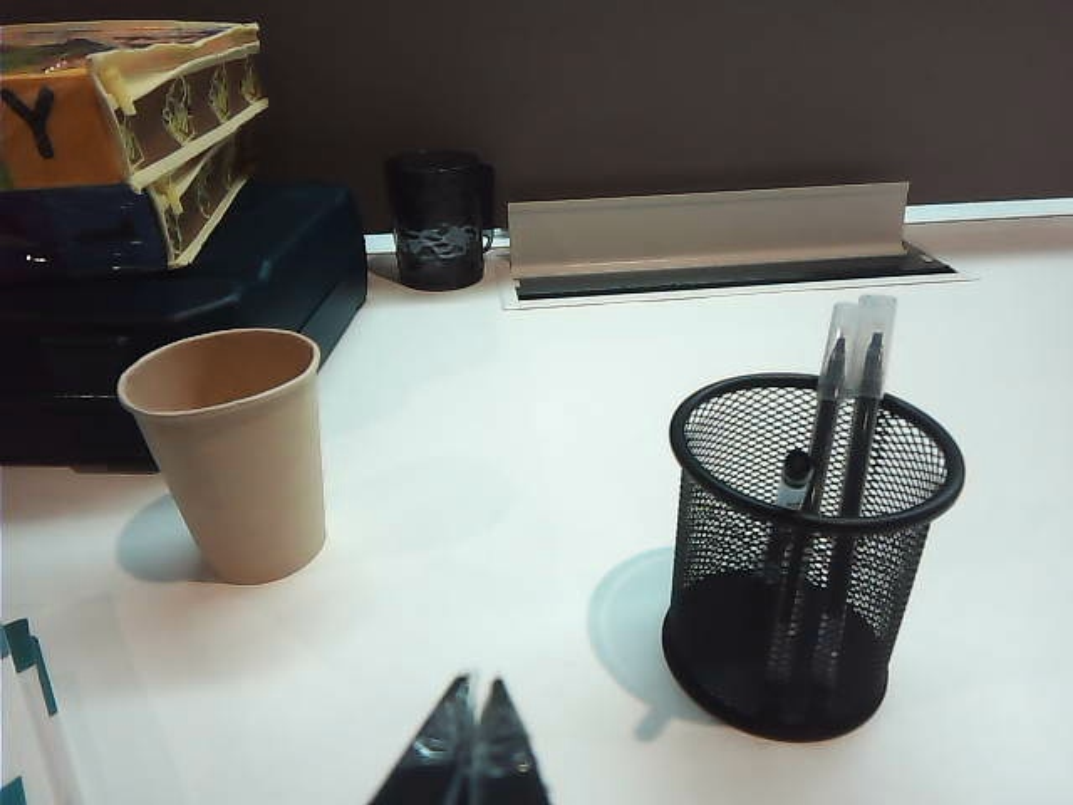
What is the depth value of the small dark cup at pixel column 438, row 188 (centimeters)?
60.5 centimeters
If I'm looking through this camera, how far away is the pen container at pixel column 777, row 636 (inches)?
9.7 inches
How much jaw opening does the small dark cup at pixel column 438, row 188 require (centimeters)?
8.4 centimeters
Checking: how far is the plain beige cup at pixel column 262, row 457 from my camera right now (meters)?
0.301 meters
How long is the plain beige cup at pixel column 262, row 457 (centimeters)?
10.9 centimeters
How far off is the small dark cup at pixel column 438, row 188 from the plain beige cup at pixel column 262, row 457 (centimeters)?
36.0 centimeters
